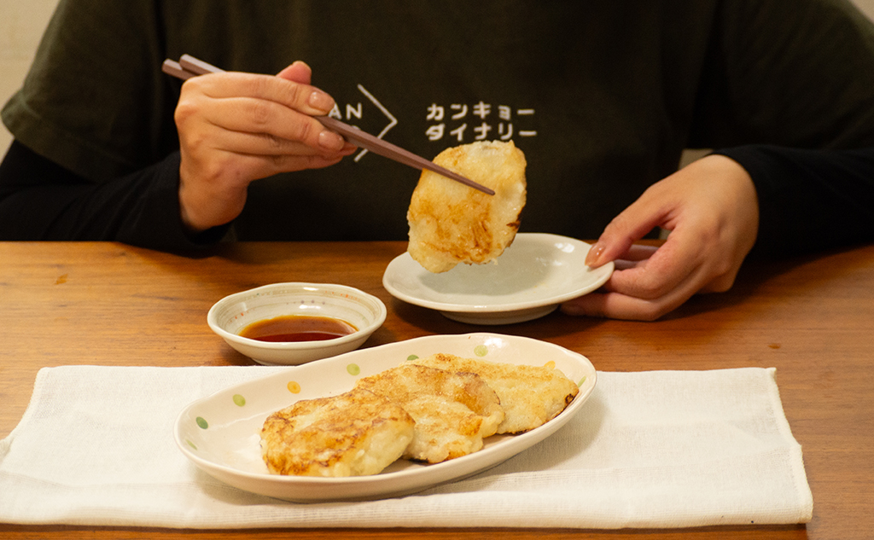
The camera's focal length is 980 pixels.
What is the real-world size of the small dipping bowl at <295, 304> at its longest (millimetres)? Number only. 110
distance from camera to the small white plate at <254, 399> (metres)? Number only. 0.500
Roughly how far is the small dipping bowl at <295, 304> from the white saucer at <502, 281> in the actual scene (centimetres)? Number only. 14.5
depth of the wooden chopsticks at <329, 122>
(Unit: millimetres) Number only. 667
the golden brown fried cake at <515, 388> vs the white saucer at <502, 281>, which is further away white saucer
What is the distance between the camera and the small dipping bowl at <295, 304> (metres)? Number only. 0.636
